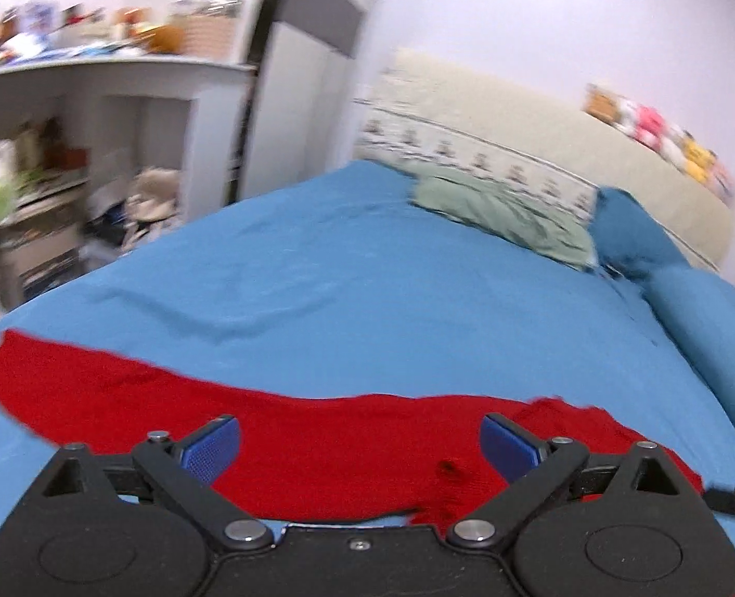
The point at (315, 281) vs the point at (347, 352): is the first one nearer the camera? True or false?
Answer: False
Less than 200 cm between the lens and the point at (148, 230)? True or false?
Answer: True
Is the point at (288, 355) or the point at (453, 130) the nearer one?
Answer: The point at (288, 355)
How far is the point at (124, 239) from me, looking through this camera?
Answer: 79.4 cm
